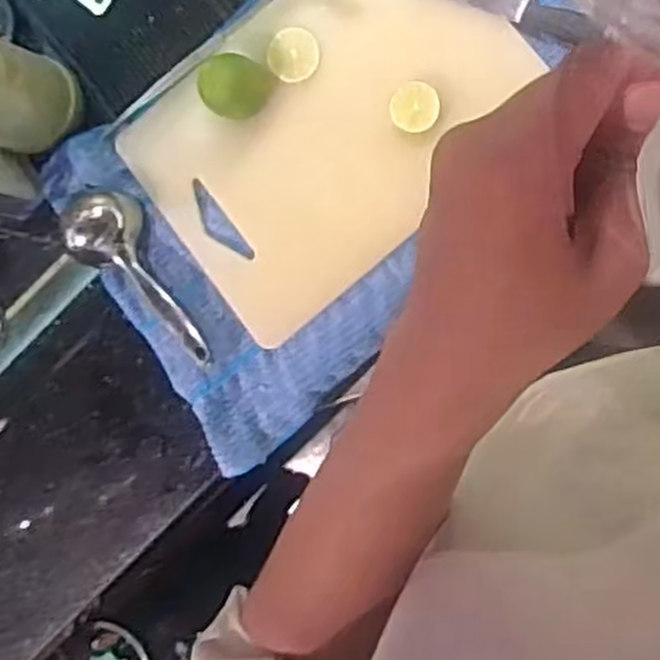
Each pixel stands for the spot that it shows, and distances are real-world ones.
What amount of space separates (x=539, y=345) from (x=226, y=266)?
496mm

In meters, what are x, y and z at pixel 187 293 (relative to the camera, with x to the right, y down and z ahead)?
(-0.117, -0.041, 0.725)

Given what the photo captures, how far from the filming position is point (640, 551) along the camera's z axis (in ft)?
1.01

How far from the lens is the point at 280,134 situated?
0.68 metres

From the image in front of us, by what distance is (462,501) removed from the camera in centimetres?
35.9

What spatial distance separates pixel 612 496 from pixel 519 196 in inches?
7.84

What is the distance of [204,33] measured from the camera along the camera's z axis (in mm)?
698

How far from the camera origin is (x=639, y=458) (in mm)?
361

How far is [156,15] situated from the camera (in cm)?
71.8

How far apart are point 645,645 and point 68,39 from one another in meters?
0.72

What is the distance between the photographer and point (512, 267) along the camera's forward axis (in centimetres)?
21.6

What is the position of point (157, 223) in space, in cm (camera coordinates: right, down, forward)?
(-14.6, -10.4, 72.6)

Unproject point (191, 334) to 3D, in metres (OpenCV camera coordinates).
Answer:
(-0.109, -0.004, 0.704)

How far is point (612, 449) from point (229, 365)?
1.358ft

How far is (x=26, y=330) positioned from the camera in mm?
1142

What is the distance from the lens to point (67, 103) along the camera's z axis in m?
0.72

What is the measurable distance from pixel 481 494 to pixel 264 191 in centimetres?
40.7

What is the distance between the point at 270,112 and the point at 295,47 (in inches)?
2.50

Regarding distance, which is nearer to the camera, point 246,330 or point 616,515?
point 616,515
